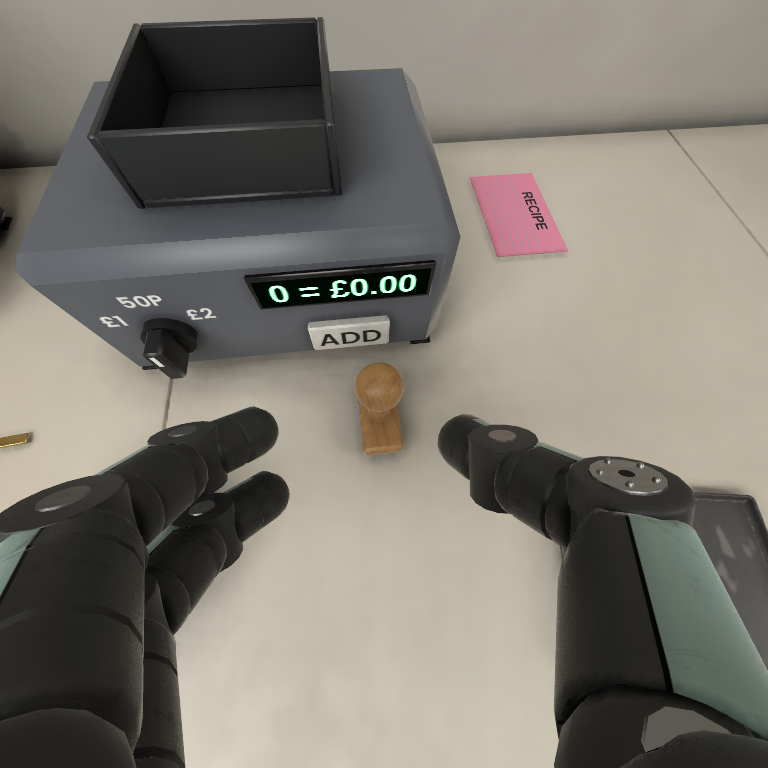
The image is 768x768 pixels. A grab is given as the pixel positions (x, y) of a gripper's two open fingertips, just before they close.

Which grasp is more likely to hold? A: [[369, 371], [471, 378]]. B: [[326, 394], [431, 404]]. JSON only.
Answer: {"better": "B", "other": "slips"}

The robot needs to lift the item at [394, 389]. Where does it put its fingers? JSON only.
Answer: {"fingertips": [[341, 398], [416, 398]]}

